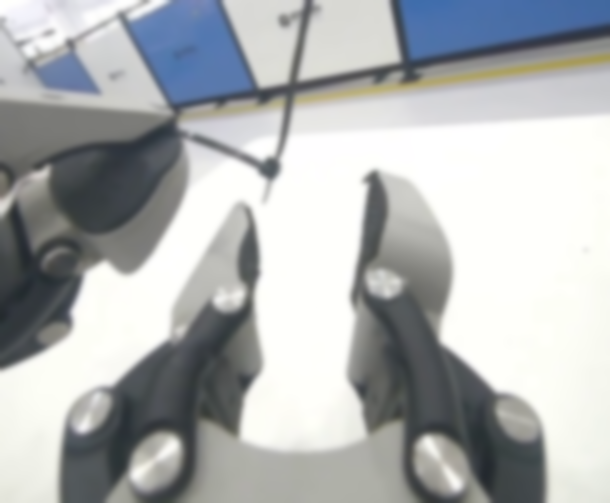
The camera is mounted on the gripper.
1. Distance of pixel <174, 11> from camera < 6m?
yes
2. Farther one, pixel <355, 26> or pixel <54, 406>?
pixel <355, 26>
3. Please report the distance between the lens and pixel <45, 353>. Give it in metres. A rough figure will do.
0.4m
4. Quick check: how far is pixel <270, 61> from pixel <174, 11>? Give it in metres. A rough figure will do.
1.0m
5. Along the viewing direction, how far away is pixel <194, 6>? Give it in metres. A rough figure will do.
2.8m
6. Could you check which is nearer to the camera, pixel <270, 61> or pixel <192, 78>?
pixel <270, 61>
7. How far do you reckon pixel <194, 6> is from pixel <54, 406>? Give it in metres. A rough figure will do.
3.3m
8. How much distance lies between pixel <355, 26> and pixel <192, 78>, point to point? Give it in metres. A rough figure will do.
1.7m
